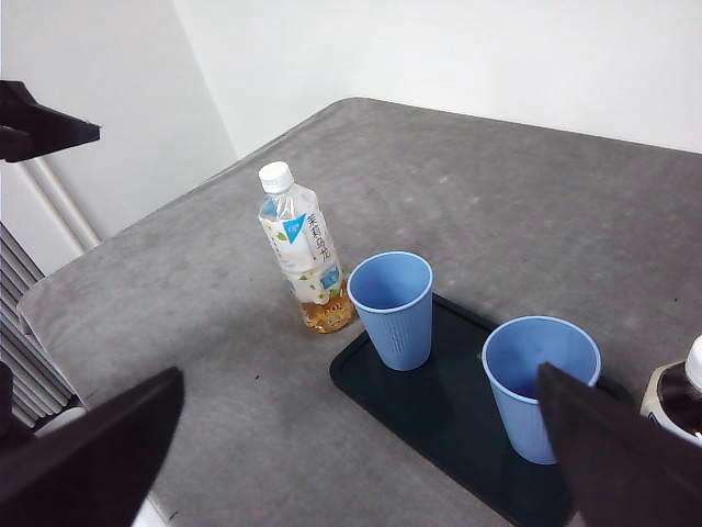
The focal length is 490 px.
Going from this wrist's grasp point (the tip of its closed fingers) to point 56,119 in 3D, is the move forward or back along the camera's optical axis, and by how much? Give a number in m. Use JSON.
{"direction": "forward", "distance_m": 0.206}

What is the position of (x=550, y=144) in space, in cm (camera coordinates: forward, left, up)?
(77.5, -29.7, 18.3)

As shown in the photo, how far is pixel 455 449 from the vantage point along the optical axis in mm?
437

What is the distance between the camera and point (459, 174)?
767 millimetres

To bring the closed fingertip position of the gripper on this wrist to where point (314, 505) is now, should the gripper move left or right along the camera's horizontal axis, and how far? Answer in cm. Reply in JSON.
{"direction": "left", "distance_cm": 4.0}

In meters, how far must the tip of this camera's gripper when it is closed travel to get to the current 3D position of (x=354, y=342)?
0.43

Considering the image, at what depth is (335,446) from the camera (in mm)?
468

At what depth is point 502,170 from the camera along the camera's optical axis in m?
0.75

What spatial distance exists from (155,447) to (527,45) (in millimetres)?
803

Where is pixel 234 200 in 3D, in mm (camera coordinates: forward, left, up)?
(855, 217, 106)

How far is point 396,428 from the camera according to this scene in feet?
1.52

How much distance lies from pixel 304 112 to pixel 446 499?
3.303 ft

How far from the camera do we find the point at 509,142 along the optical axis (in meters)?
0.81

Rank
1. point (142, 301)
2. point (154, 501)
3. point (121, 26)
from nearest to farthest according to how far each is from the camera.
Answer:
point (154, 501)
point (142, 301)
point (121, 26)

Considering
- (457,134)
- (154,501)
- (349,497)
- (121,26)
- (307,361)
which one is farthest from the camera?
(121,26)

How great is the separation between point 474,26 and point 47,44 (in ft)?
3.12

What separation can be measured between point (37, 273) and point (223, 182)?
0.73 meters

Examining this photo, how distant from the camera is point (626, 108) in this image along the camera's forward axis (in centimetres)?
71.5

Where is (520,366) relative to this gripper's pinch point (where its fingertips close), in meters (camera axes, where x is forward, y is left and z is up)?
(0.300, -0.136, -0.060)

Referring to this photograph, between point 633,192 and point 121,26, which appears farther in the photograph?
point 121,26

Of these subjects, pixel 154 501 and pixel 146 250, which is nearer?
pixel 154 501

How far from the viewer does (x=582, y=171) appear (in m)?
0.70

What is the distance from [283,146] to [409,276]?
575 mm

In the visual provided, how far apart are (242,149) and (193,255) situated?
854 millimetres

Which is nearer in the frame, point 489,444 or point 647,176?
point 489,444

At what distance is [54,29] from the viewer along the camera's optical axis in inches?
43.76

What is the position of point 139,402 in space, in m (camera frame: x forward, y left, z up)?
(0.102, 0.045, -0.029)
